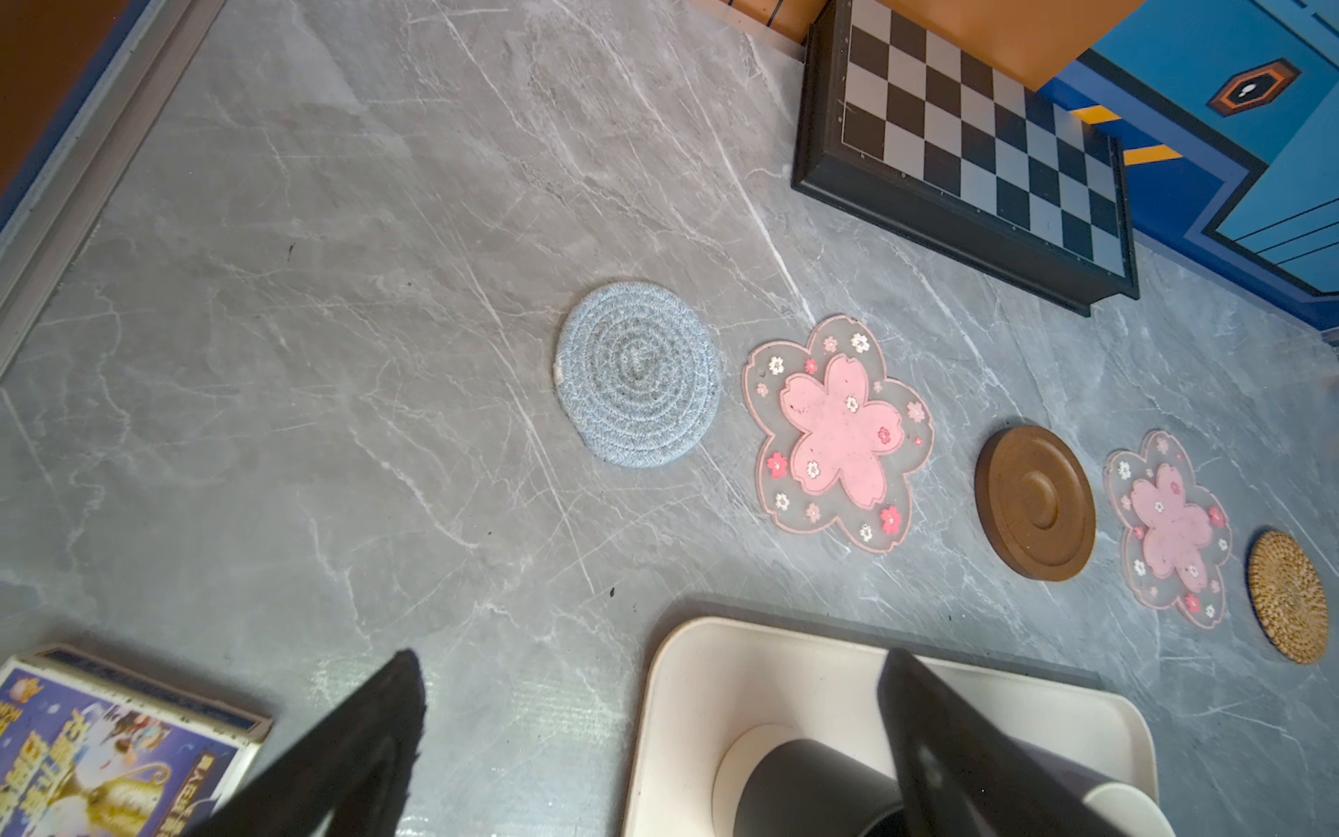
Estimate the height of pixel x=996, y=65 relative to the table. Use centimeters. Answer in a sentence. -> Its height is 3.7 cm.
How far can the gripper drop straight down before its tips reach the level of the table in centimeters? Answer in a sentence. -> The drop is 16.9 cm.
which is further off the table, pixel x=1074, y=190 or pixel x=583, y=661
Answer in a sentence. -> It's pixel x=1074, y=190.
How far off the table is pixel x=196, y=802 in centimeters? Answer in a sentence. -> It's 1.8 cm up.
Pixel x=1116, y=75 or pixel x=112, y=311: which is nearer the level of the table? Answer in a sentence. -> Pixel x=112, y=311 is lower.
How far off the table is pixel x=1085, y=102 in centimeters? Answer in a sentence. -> Its height is 4.8 cm.
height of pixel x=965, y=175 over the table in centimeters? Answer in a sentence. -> Its height is 3.7 cm.
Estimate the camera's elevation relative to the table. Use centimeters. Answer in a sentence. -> It's 26.8 cm up.
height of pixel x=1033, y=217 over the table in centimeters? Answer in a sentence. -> It's 3.7 cm up.
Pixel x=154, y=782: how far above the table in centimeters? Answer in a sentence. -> It's 1.9 cm up.
